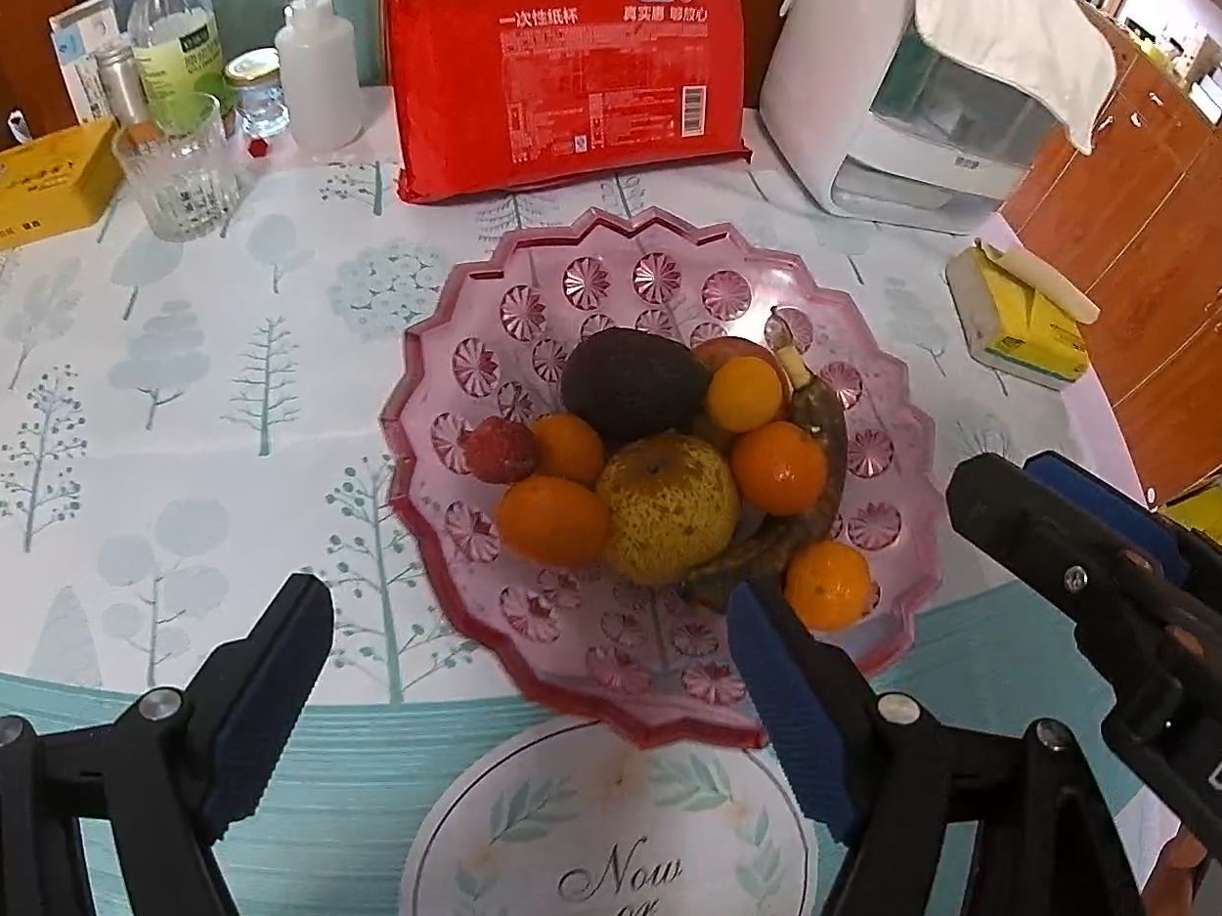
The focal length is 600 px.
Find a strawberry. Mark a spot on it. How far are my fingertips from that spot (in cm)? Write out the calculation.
Where the fingertips would meet: pixel (521, 583), depth ≈ 13.1 cm
Strawberry: pixel (500, 449), depth ≈ 25.4 cm
Ahead = object depth - fingertip depth = 25.4 - 13.1 = 12.3 cm
Right of the fingertips ≈ -0.9 cm
Down from the fingertips ≈ -2.5 cm
Total distance = √(ahead² + right² + down²) = √(12.3² + (-0.9)² + (-2.5)²) = 12.6 cm
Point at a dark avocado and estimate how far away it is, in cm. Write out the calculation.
Location: (632, 382)
Edges: (561, 376), (702, 406)
Size in the image = √((702 - 561)² + (406 - 376)²) = 144 px
True size ≈ 6.9 cm
Depth = focal length · true size / size in the image = 600 · 6.9 / 144 = 28.8 cm
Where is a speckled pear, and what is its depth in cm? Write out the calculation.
Location: (666, 504)
Edges: (660, 436), (679, 578)
Size in the image = √((679 - 660)² + (578 - 436)²) = 143 px
True size ≈ 6.4 cm
Depth = focal length · true size / size in the image = 600 · 6.4 / 143 = 26.9 cm
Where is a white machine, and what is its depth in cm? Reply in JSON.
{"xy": [898, 67], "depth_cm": 30.9}
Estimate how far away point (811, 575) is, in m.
0.228
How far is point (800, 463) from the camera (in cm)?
24.5
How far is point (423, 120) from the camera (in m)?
0.351
